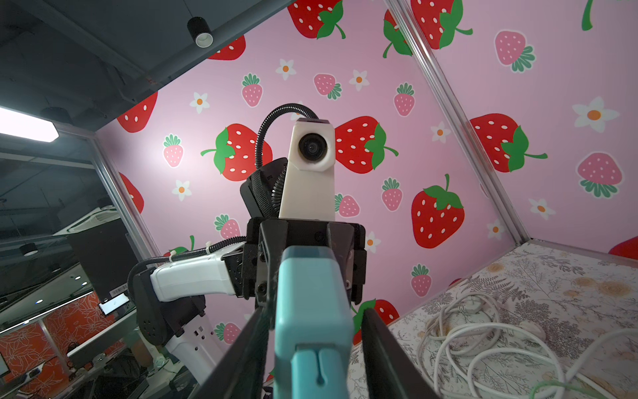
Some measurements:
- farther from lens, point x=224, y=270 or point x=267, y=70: point x=267, y=70
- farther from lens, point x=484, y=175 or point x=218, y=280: point x=484, y=175
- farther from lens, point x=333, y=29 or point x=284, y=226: point x=333, y=29
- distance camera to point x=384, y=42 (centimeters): 70.3
